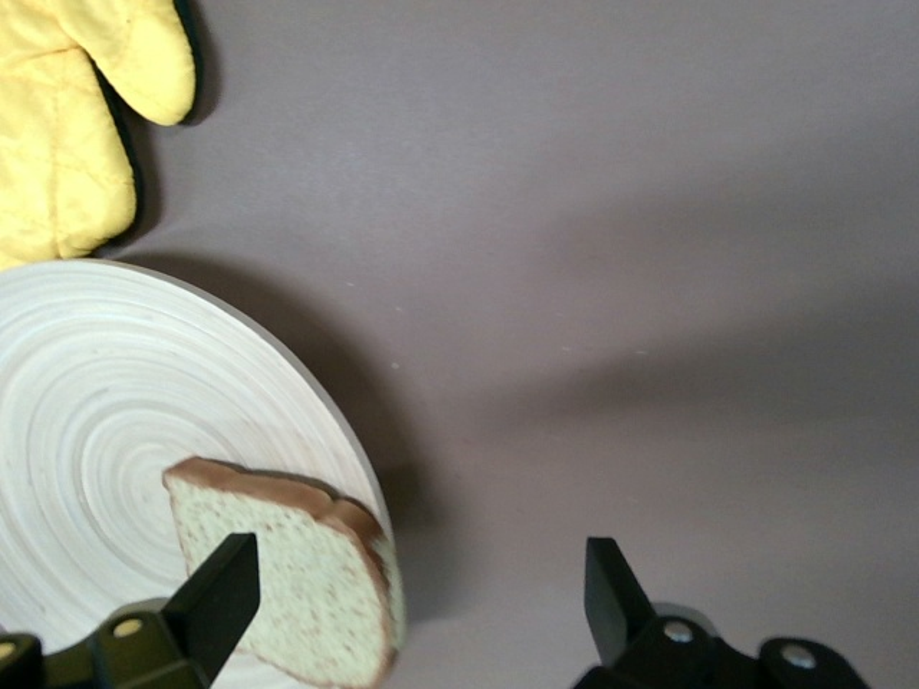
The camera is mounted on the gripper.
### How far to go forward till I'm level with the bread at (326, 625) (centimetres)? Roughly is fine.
10 cm.

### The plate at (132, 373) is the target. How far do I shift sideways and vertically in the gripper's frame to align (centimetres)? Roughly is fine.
Left 17 cm, then up 3 cm.

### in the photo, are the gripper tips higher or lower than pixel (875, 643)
Higher.

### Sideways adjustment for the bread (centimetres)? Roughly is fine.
Left 6 cm.

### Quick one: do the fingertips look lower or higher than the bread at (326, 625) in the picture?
Higher.

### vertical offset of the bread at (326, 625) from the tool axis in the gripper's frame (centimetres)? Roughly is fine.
Down 9 cm.

